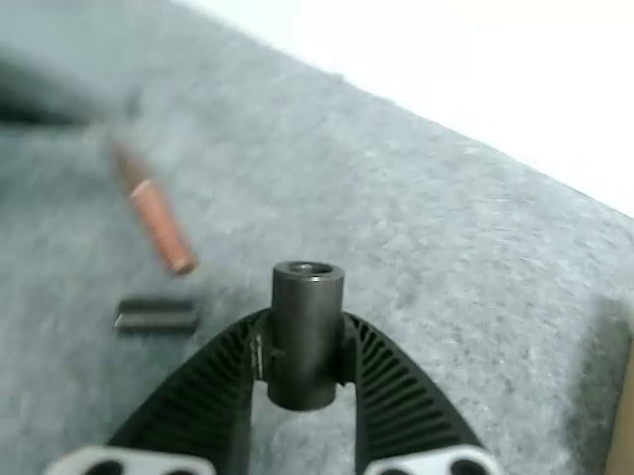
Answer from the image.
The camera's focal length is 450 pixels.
[request] Along the viewing direction, how far away is the spot at pixel x=336, y=271?
[reply] 12.3 centimeters or so.
[request] Is the spot at pixel x=45, y=421 further away from the camera than the spot at pixel x=529, y=225? True or false?
[reply] false
[request] Say the depth of the spot at pixel x=324, y=350.
[reply] Somewhere near 11.6 centimeters.
[request] Can you tell if the spot at pixel x=385, y=63 is more than 23 centimeters away from the camera? True or false?
[reply] true
[request] Distance of the spot at pixel x=336, y=271 relative to the spot at pixel x=385, y=63?
[reply] My estimate is 38.7 centimeters.
[request] How far does the spot at pixel x=206, y=330 lie from the point of view of this shot?
[reply] It's roughly 21.9 centimeters from the lens.
[request] I want to know how far the spot at pixel x=45, y=421 is from the spot at pixel x=529, y=225.
[reply] Roughly 33.9 centimeters.
